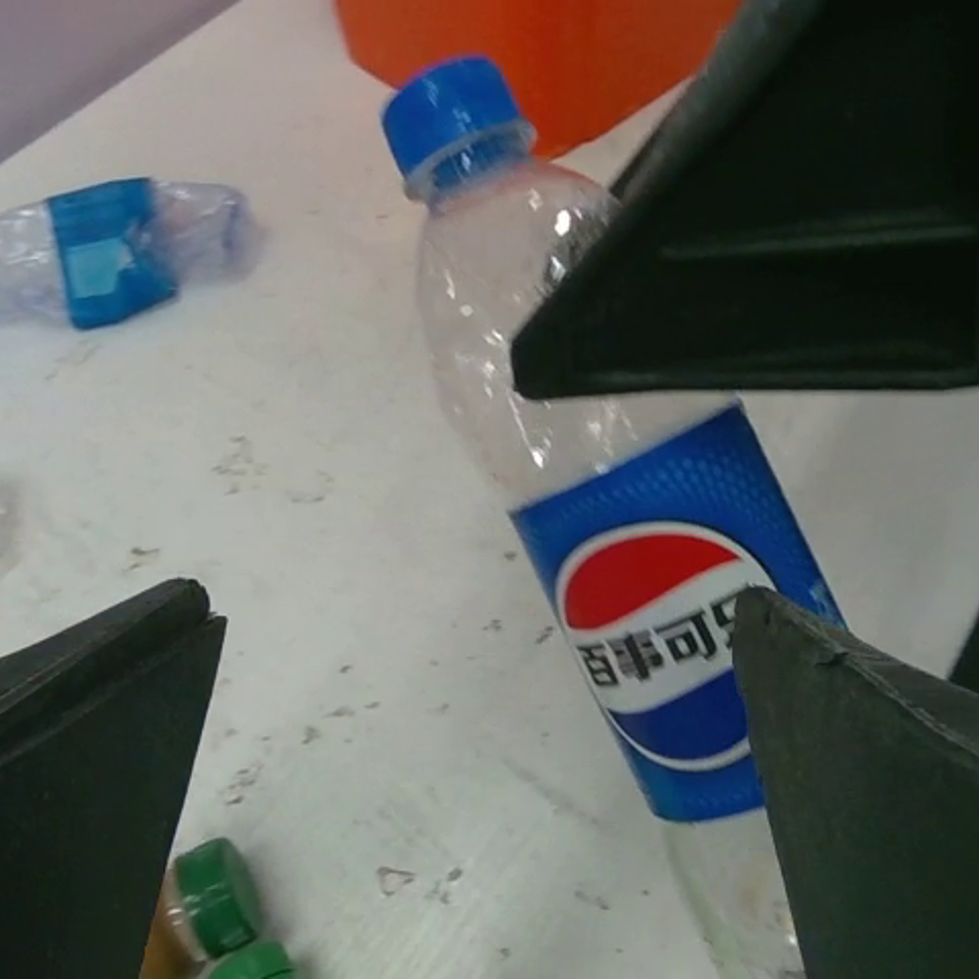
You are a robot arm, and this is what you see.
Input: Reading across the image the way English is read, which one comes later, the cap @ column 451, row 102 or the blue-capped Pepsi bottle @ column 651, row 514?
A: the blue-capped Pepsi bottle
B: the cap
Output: A
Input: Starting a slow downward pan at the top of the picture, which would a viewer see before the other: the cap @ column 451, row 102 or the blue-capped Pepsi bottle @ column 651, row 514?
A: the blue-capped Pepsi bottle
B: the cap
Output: B
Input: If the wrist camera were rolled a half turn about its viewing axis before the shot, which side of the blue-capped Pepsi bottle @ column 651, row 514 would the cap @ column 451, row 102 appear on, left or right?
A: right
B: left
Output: A
